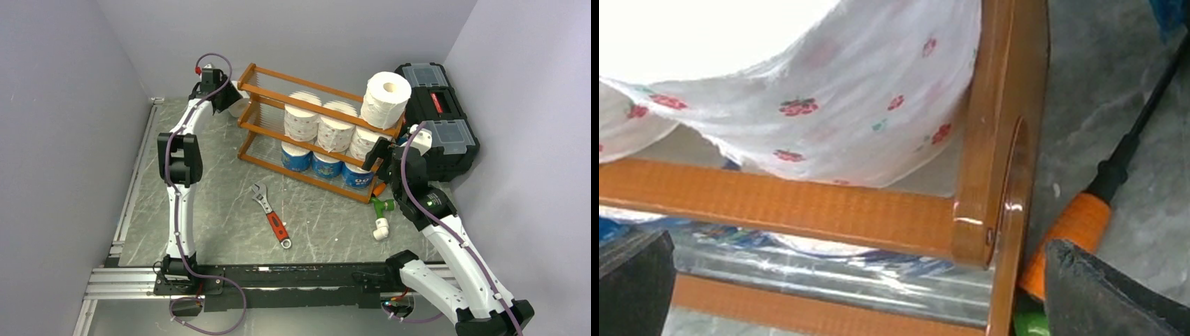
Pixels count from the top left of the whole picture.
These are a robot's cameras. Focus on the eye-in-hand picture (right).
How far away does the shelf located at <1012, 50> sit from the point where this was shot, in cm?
22.6 cm.
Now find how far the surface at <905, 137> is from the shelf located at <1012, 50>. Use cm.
5.1 cm.
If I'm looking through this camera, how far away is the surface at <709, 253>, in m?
0.406 m.
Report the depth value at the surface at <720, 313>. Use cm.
38.4 cm.
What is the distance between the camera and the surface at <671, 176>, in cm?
25.8 cm.
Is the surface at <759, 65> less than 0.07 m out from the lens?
No.
